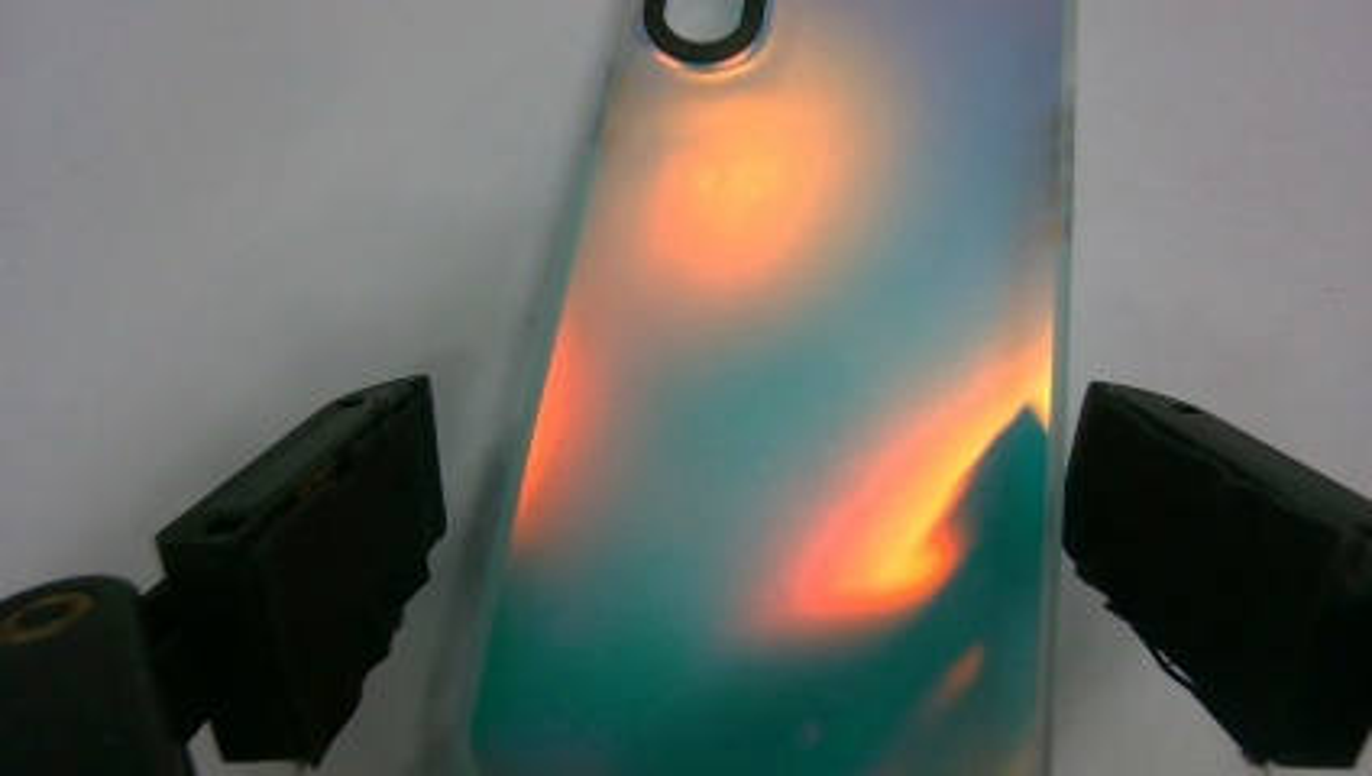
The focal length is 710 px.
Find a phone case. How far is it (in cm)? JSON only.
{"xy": [768, 609], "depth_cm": 9.0}
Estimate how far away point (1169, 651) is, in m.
0.073
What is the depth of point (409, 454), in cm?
8.2
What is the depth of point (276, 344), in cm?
11.1
